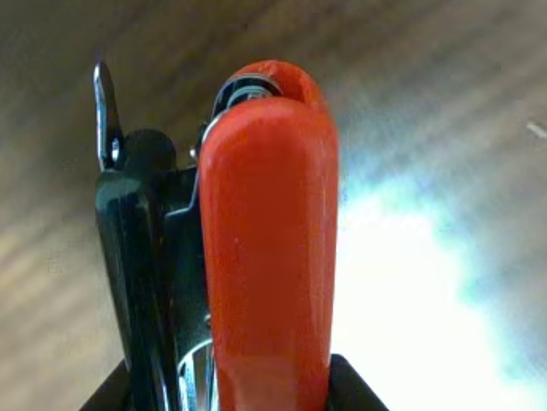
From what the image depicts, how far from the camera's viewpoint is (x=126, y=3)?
0.084m

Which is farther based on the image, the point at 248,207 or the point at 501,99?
the point at 501,99

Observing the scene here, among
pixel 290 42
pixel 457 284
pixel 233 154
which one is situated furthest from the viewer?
pixel 457 284

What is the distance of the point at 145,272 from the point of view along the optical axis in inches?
2.49

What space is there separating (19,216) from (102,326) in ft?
0.103

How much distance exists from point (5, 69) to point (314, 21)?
0.055 metres

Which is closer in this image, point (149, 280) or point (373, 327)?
point (149, 280)

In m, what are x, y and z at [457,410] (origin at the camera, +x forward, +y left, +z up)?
(0.129, -0.045, -0.050)

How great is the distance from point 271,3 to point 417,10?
2.4 centimetres

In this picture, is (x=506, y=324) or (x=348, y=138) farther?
(x=506, y=324)

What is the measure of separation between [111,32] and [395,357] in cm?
9.2

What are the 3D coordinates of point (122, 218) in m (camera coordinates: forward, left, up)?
(0.061, 0.018, -0.002)

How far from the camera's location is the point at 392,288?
111 mm

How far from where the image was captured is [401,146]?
0.317 feet

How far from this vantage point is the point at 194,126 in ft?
0.307

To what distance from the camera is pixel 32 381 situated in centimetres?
12.4

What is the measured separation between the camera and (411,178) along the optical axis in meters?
0.100

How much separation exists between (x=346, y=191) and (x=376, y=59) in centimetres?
2.5

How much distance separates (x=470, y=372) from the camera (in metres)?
0.123

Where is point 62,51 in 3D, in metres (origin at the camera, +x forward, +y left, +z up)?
(0.087, 0.037, 0.027)

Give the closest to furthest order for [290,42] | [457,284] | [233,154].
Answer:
[233,154]
[290,42]
[457,284]

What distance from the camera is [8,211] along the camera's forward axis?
0.102m
